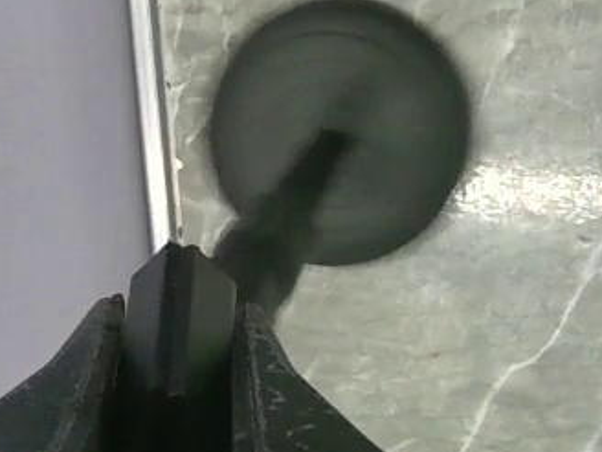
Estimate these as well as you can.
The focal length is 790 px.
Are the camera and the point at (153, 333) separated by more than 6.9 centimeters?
Yes.
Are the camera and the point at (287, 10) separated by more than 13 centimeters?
Yes.
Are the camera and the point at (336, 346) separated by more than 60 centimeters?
No.
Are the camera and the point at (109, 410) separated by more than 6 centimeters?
Yes.
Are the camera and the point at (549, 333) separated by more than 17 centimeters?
Yes.
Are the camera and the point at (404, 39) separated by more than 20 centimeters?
Yes.
